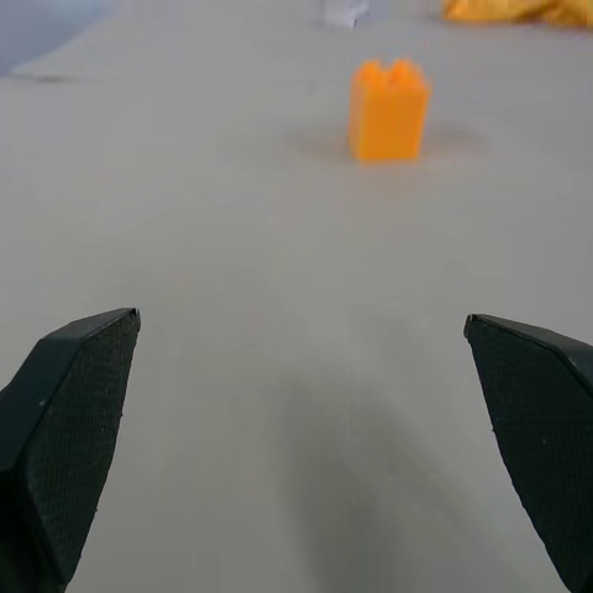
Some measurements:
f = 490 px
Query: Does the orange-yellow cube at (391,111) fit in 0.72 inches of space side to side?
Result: no
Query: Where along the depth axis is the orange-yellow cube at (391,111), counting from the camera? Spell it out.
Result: nine inches
